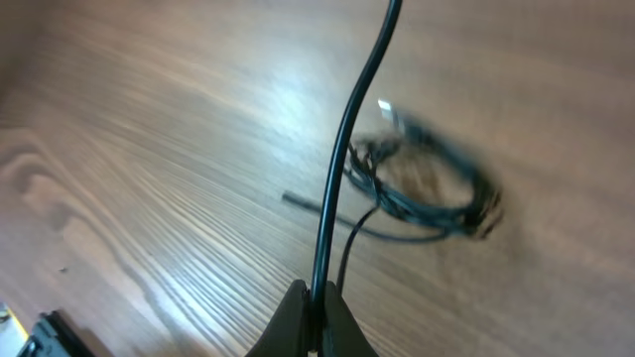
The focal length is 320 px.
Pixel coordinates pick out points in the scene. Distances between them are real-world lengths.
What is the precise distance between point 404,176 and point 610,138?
6.18 inches

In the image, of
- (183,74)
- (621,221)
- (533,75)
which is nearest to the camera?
(621,221)

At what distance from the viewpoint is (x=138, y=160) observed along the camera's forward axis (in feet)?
1.418

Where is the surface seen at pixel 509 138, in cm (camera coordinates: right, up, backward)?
(16.6, 3.3, -27.2)

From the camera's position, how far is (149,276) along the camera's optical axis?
1.272 ft

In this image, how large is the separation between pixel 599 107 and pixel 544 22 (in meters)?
0.088

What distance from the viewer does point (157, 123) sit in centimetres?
43.3

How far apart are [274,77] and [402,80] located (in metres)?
0.147

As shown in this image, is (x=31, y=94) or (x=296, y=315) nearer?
(x=296, y=315)

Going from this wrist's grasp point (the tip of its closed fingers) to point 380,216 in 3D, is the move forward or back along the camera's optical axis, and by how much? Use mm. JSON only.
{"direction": "forward", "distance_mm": 204}

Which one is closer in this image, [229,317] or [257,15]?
[229,317]

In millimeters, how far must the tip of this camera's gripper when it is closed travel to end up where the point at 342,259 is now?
215

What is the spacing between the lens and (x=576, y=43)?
0.872ft

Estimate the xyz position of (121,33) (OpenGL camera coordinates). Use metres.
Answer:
(-0.304, 0.227, -0.503)

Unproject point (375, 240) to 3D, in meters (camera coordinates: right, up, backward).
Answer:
(0.056, -0.058, -0.297)

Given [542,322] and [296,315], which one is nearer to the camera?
[296,315]

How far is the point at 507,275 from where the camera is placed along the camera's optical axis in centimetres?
25.4

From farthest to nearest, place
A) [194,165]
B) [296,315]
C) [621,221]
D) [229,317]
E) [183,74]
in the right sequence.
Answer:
[183,74] > [194,165] > [229,317] > [621,221] > [296,315]

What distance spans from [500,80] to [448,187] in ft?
0.347

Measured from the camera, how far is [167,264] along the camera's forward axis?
1.250ft

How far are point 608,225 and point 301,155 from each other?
10.31 inches

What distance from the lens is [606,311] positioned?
0.747ft

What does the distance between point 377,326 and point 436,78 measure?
0.768 feet

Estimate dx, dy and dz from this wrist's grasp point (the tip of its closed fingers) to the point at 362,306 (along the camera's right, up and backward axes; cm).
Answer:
(4.4, -8.2, -19.5)

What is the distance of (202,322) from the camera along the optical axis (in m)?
0.348

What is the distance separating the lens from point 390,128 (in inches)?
12.28

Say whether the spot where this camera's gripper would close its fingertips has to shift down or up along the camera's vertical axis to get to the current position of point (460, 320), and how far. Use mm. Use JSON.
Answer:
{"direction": "down", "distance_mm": 82}
